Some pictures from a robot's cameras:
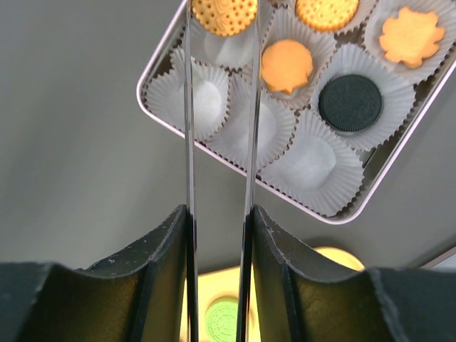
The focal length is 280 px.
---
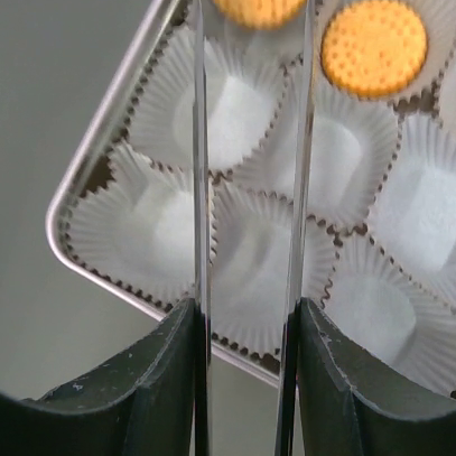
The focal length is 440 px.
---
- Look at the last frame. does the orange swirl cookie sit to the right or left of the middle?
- Right.
